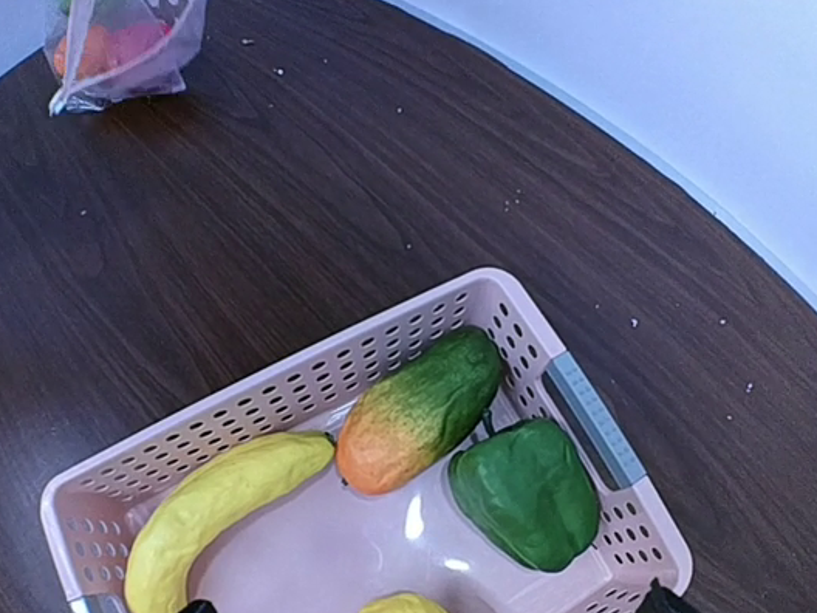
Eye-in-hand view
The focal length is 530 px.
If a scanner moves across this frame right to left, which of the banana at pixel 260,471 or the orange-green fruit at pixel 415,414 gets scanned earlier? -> the orange-green fruit
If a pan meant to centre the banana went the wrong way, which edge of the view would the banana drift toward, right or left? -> left
